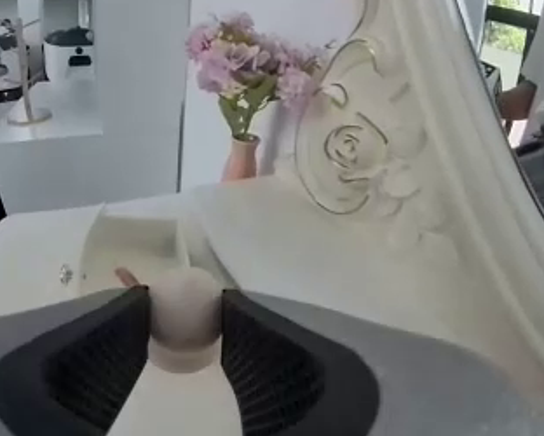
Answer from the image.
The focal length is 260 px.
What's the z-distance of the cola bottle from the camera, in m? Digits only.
can't see any cola bottle
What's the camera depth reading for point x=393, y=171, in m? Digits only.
0.24
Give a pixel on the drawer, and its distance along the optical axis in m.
x=121, y=238, 0.29 m
